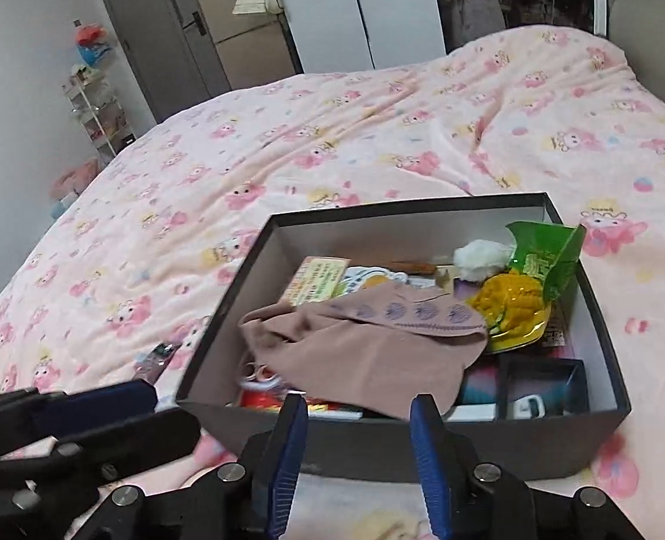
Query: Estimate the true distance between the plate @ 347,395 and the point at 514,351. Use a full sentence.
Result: No plate in view, so I can't say.
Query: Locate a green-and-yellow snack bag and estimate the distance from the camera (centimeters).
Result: 531,284, 25.0 cm
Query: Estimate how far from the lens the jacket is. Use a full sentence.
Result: I don't see the jacket anywhere in the frame.
